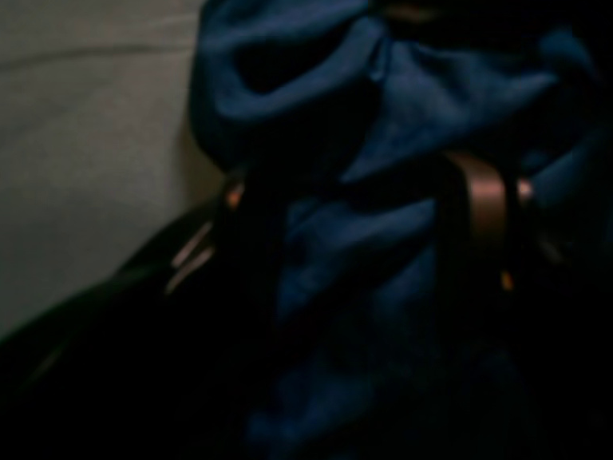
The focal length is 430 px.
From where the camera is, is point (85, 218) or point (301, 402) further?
point (85, 218)

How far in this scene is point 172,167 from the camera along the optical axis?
0.140 metres

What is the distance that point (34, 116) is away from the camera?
0.477ft

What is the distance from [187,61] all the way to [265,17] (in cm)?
3.5

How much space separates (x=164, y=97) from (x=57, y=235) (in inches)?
2.09

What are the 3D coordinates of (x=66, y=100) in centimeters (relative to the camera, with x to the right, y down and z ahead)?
(-7.3, -4.0, 14.8)

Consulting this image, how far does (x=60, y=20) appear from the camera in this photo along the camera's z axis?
0.158 meters

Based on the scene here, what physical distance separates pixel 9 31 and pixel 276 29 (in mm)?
90

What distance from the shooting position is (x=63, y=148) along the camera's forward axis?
0.142m

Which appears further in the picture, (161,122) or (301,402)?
(161,122)

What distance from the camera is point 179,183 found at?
13.8 centimetres

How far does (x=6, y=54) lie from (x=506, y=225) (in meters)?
0.161

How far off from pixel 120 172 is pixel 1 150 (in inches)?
1.33

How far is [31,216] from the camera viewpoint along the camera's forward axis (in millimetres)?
134

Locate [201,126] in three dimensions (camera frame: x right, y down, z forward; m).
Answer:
(-0.031, -0.031, 0.137)

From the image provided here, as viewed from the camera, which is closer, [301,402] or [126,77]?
[301,402]

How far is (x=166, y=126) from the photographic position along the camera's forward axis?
14.5cm

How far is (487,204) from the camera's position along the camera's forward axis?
77 mm

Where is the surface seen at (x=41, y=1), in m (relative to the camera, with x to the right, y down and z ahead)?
(-0.088, -0.077, 0.161)

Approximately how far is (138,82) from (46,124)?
0.029 metres

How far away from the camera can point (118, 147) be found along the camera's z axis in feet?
0.467
